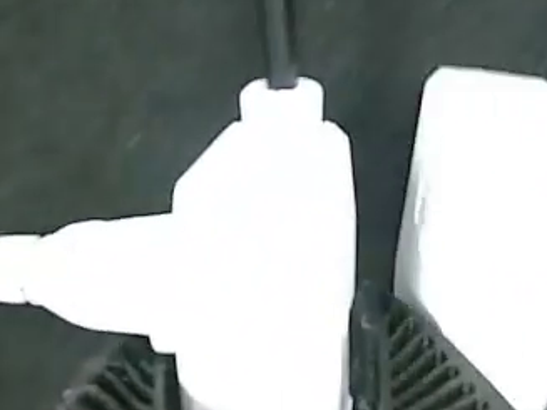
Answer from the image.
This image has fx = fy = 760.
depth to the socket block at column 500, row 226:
11.1cm
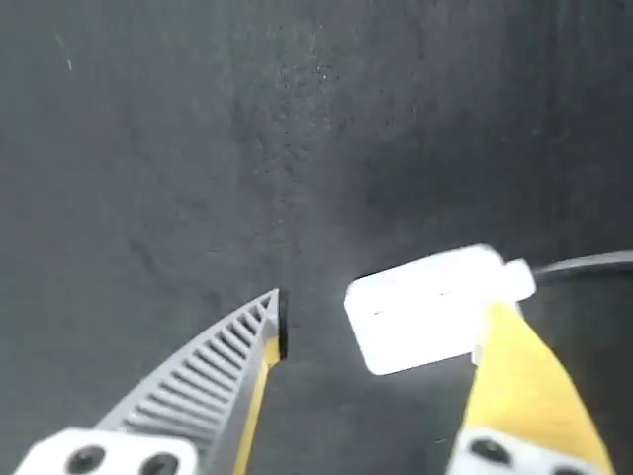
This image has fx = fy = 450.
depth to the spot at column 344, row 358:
16.4cm
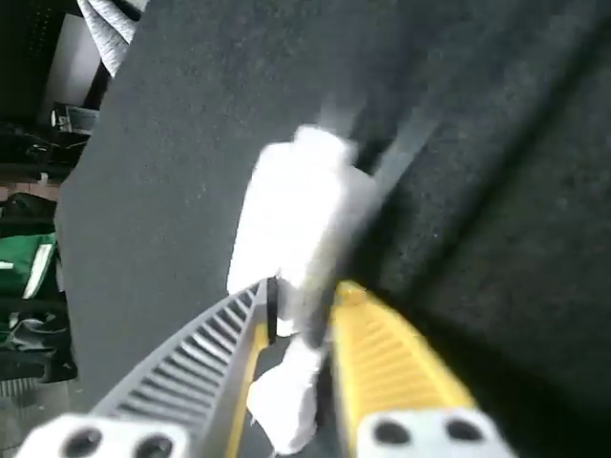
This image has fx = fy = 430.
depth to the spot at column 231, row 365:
9.7cm
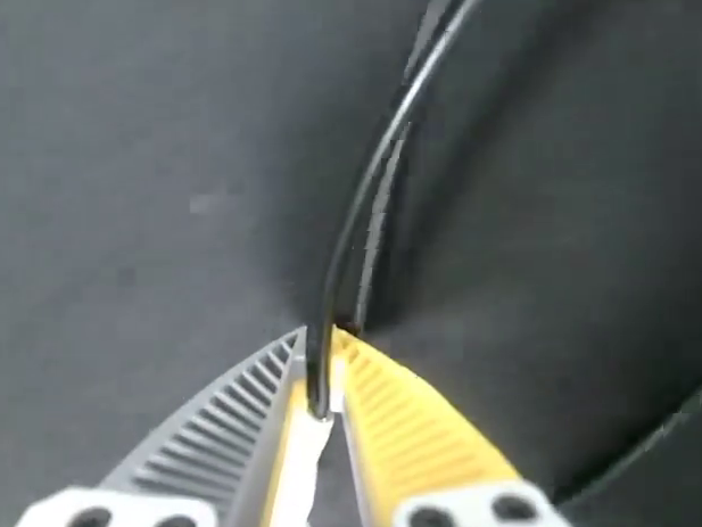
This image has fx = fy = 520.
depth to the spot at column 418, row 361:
12.0cm
